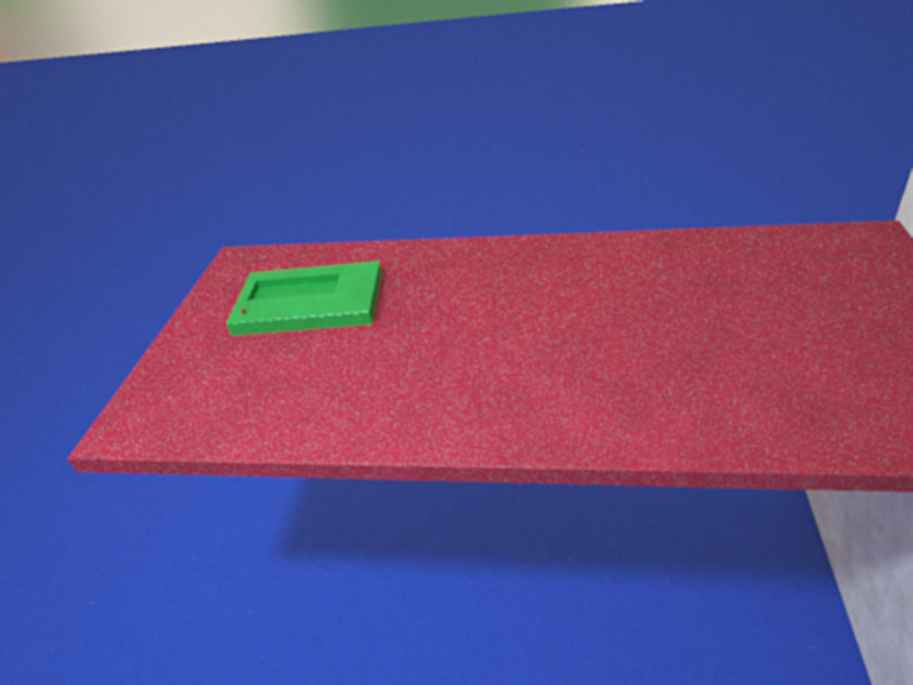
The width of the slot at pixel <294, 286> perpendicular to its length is 54 millimetres.
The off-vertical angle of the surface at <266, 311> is 90°.
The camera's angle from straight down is 51°.
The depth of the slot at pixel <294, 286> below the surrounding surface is 13 millimetres.
